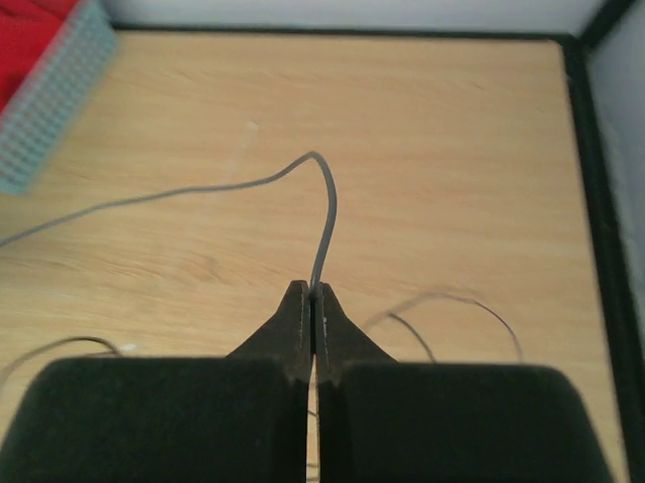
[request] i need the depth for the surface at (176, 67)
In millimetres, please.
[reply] About 566 mm from the camera.
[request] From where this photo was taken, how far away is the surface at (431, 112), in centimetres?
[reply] Looks like 52.7 cm.
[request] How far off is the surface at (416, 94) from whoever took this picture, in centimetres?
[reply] I'd estimate 53.7 cm.
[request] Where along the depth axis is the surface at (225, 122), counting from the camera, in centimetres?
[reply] Approximately 53.4 cm.
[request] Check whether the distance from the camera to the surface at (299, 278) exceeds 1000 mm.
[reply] no
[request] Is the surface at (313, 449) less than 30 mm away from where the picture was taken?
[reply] no
